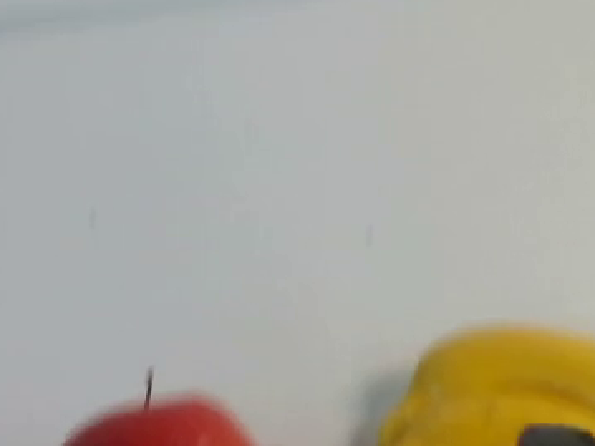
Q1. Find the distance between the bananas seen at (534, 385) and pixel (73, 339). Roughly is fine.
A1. 0.22 m

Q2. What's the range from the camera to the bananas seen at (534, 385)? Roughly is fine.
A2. 0.43 m

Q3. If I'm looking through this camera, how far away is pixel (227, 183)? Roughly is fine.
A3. 0.59 m

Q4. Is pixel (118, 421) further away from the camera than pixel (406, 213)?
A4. no

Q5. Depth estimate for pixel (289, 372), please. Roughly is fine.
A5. 0.47 m

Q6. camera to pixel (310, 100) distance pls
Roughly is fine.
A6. 0.65 m

